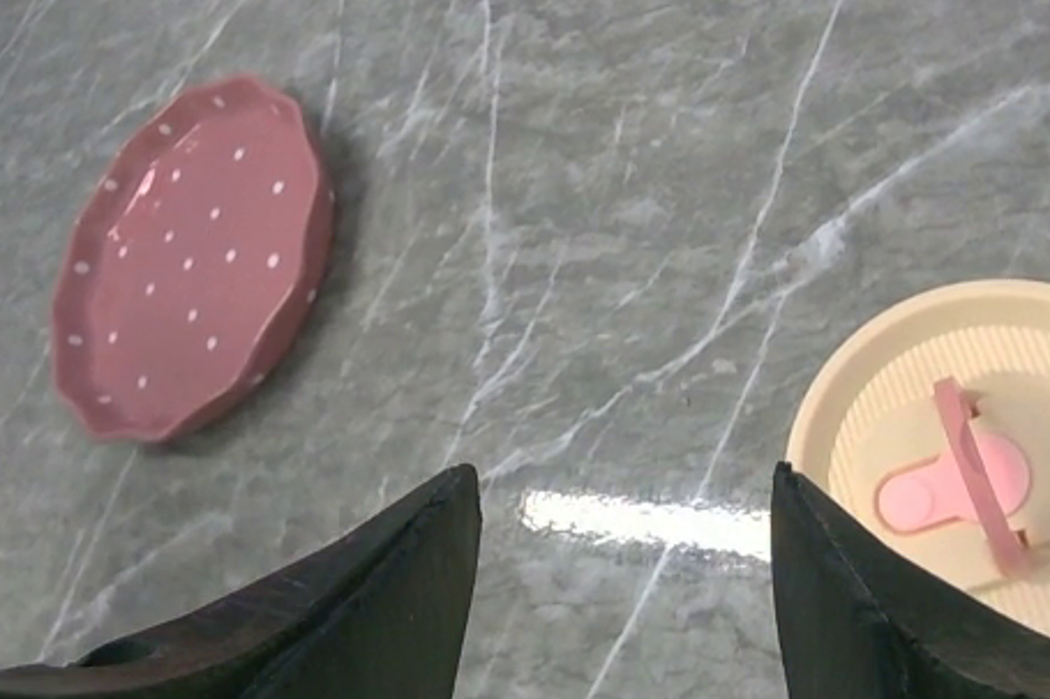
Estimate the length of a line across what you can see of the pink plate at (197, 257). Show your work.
Physical size: about 19.0 cm
Edge pixels: (89, 429), (296, 104)
Size in the image = sqrt((296 - 89)^2 + (429 - 104)^2) = 385 px
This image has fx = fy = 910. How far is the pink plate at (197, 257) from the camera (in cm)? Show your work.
Depth = focal length * physical size / size in the image = 910 * 19.0 / 385 = 44.9 cm
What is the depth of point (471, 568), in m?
0.143
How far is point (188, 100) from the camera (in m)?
0.483
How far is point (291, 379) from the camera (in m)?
0.417
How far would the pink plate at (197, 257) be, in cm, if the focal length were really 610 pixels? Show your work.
Depth = focal length * physical size / size in the image = 610 * 19.0 / 385 = 30.1 cm
